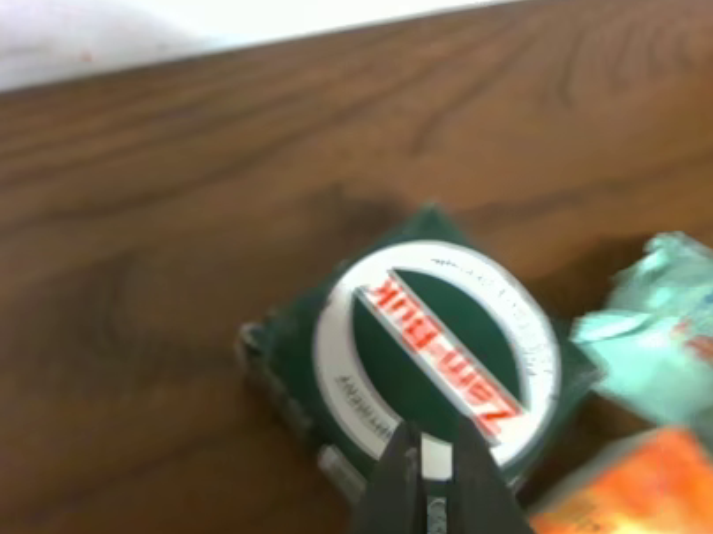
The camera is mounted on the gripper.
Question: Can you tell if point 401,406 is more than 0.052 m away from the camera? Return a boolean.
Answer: true

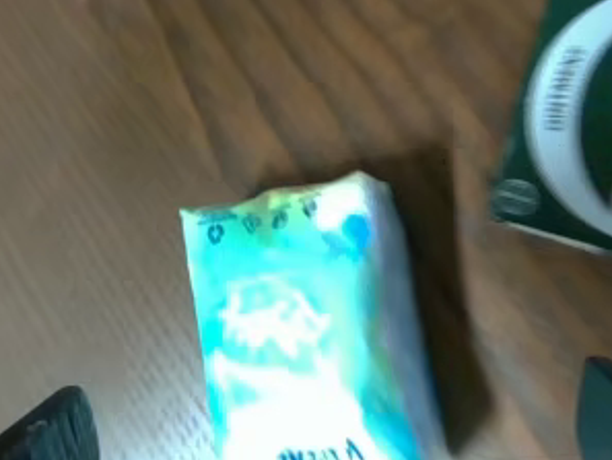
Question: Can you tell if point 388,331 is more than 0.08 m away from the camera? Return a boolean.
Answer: true

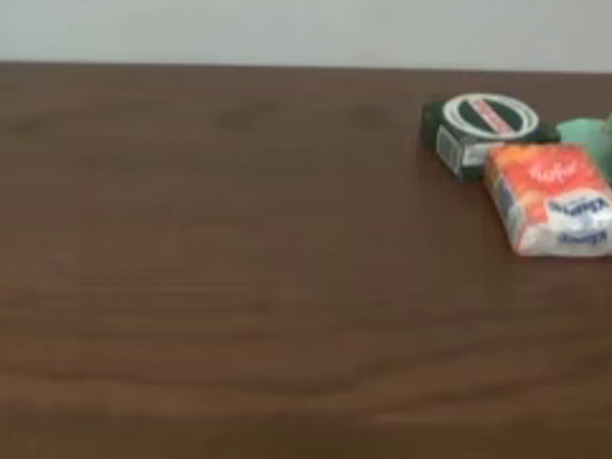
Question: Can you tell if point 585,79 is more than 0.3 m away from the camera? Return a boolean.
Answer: true

